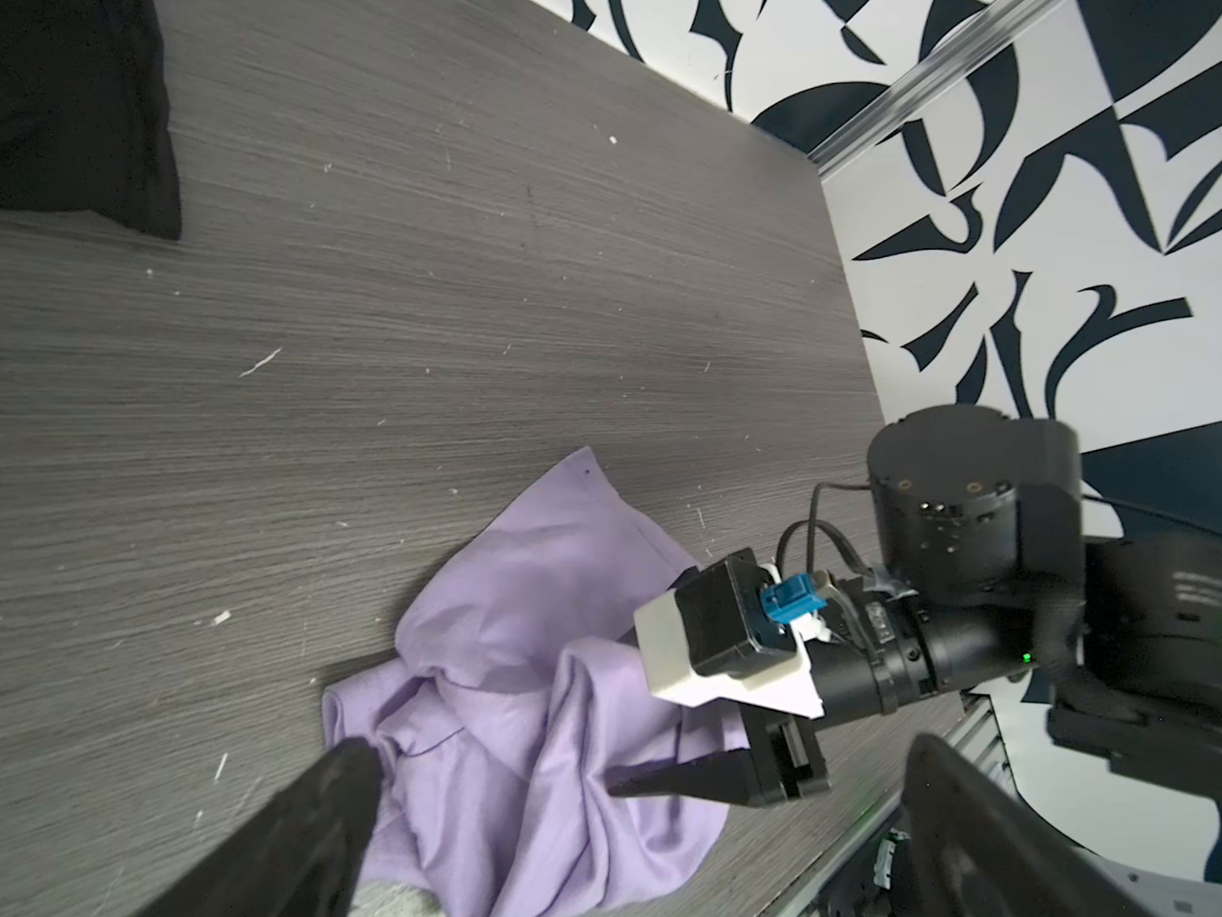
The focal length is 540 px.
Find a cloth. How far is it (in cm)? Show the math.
Position in the image: (510, 703)
Edges: (415, 599), (681, 884)
Size in pixels = sqrt((681 - 415)**2 + (884 - 599)**2) = 390 px
Real size ~ 19.3 cm
Depth = focal length * real size / size in pixels = 540 * 19.3 / 390 = 26.7 cm
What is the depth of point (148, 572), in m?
0.228
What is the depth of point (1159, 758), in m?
0.191
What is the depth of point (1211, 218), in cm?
52.1
